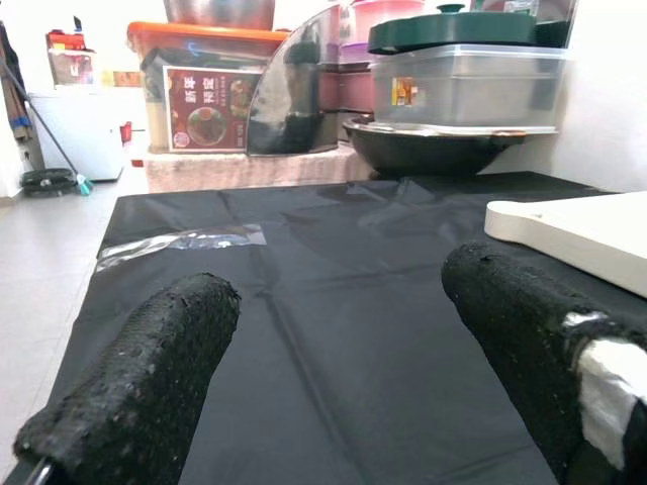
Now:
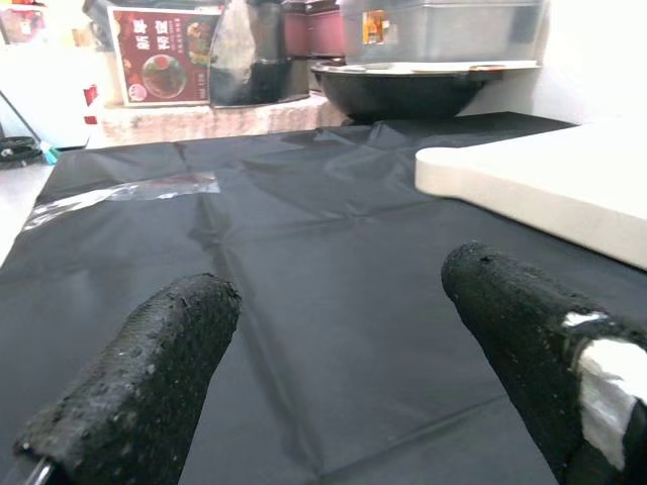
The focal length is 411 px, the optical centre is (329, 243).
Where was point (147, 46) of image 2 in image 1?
[194, 100]
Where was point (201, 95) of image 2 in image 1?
[239, 143]
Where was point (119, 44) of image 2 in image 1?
[169, 97]
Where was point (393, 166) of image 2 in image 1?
[421, 223]
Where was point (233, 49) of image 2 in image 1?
[271, 104]
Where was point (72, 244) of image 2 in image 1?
[142, 287]
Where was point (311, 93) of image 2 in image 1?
[339, 143]
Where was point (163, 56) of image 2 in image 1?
[207, 108]
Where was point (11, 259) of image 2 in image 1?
[90, 297]
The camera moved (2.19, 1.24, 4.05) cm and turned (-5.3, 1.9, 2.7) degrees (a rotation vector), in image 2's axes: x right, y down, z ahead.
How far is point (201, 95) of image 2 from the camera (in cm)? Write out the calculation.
Match in image 1: (239, 143)
Lens distortion: small
With the camera's turn undone = (239, 143) rotated by (5.3, -1.9, -2.7) degrees = (216, 106)
Disparity in x = 216 − 201 = 15 px
Pixels from centre = 216 − 329 = -113 px
Depth = (focal length × move right − pixels from centre × move ahead) ÷ disparity = (411 × 2.19 − (-113) × 4.05) ÷ 15 = (900.09 − (-457.65)) ÷ 15 = 1357.74 ÷ 15 = 90.5 cm
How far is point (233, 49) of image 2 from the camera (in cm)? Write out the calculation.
Match in image 1: (271, 104)
Lens distortion: small
With the camera's turn undone = (271, 104) rotated by (5.3, -1.9, -2.7) degrees = (247, 63)
Disparity in x = 247 − 233 = 14 px
Pixels from centre = 247 − 329 = -82 px
Depth = (focal length × move right − pixels from centre × move ahead) ÷ disparity = (411 × 2.19 − (-82) × 4.05) ÷ 14 = (900.09 − (-332.1)) ÷ 14 = 1232.19 ÷ 14 = 88.0 cm
